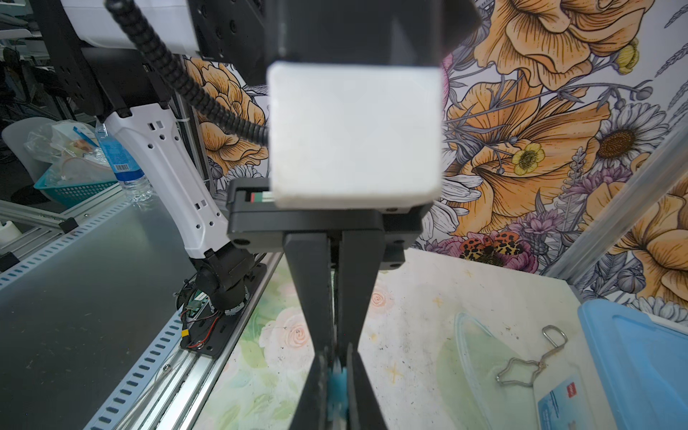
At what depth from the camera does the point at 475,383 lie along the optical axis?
0.401 meters

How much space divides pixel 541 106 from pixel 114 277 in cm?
88.8

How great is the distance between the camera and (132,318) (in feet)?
1.422

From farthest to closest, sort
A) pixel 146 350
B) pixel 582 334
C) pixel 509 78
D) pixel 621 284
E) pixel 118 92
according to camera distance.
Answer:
1. pixel 621 284
2. pixel 509 78
3. pixel 146 350
4. pixel 582 334
5. pixel 118 92

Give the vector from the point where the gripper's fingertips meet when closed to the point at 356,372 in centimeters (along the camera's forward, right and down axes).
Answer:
(-1.6, 0.5, -0.5)

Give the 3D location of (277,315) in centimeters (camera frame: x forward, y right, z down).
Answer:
(46.1, -11.5, 16.2)

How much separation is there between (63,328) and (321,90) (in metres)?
0.619

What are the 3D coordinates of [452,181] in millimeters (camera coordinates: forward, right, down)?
(557, 266, -94)

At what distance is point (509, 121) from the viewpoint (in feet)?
1.537

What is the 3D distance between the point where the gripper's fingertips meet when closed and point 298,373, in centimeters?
34.8

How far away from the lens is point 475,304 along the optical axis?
1.704ft

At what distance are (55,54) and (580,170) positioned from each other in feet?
2.679

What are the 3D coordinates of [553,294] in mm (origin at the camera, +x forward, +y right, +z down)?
(559, 502, 151)

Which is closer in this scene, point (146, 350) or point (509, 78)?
point (146, 350)

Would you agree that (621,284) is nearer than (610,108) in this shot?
No

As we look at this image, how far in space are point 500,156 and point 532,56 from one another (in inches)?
6.54

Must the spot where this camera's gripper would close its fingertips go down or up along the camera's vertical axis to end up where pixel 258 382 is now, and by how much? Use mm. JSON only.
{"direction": "down", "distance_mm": 178}

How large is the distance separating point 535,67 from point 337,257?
20.76 inches

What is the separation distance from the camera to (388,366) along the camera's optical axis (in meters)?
0.408

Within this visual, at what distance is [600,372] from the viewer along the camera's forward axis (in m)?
0.259

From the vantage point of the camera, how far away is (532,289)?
22.22 inches

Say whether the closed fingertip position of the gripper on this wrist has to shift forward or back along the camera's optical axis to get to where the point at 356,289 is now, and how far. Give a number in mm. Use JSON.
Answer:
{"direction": "forward", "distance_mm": 21}

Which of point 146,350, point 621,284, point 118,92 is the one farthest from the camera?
point 621,284

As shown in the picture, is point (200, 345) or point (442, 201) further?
point (442, 201)

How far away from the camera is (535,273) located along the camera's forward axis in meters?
0.652

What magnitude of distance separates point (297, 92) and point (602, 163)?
690 mm

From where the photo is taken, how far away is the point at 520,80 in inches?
16.97
